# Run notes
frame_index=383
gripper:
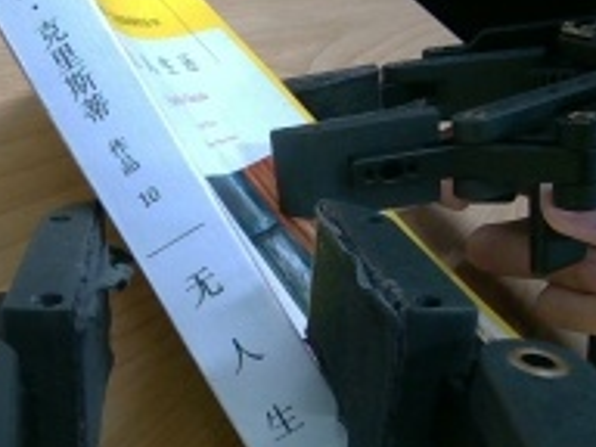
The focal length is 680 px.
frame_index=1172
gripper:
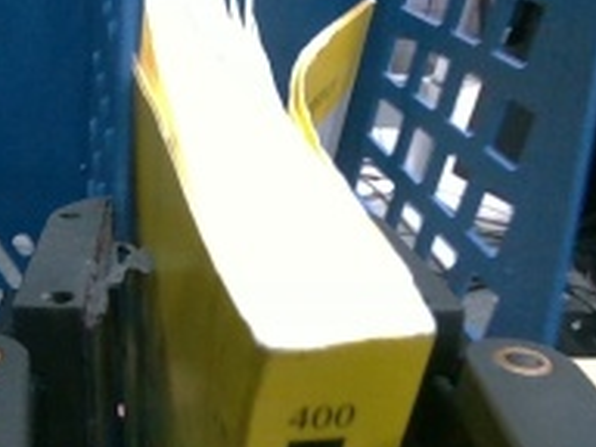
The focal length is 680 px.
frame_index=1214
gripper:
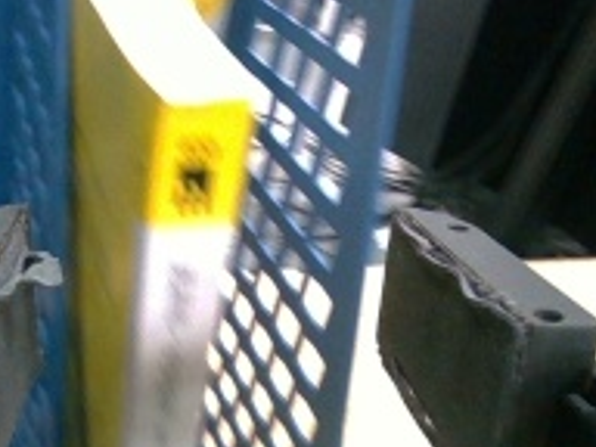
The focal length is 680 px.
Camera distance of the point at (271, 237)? 0.236m.
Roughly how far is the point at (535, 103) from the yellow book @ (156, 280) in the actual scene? 1.776m.
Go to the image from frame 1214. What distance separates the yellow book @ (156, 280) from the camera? 0.102m.
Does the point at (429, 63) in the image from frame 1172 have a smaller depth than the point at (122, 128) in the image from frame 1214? Nope.
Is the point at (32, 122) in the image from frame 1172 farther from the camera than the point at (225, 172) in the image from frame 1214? Yep.
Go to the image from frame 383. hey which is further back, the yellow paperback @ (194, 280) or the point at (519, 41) The point at (519, 41).
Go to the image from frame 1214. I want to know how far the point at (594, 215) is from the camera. 1.636m.
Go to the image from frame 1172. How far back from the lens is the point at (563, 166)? 0.135m.
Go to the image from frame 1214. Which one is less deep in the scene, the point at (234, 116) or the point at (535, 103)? The point at (234, 116).
